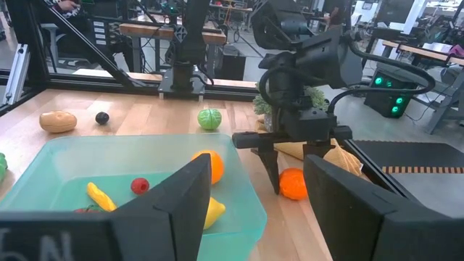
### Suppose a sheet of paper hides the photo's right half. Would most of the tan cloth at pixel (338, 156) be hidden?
yes

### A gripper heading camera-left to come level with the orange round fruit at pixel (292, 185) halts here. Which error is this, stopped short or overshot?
overshot

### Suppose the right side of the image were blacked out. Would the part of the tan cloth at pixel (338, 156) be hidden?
yes

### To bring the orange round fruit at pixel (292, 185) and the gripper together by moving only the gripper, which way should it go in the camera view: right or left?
right

